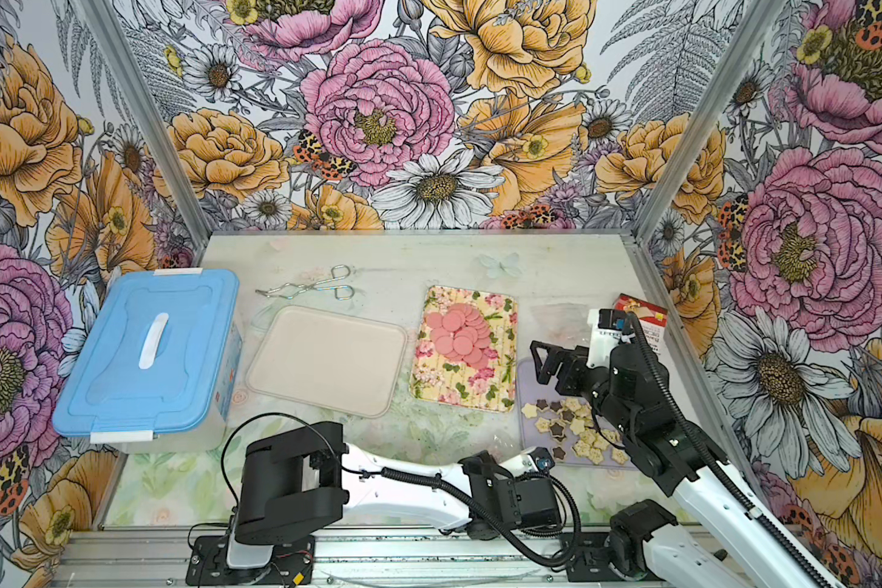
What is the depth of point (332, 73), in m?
0.95
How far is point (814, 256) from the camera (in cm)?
76.1
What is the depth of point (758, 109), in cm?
87.7
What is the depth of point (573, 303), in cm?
109.4
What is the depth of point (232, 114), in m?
1.02
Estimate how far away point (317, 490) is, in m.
0.43
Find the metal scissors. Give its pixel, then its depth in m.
(339, 274), 1.156 m
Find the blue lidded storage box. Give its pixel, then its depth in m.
(159, 368), 0.788 m
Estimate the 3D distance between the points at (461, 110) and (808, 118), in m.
0.61
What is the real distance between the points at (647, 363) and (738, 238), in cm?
53.3
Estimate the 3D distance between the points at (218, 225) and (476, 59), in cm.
79.5
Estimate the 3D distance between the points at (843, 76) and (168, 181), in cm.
130.0
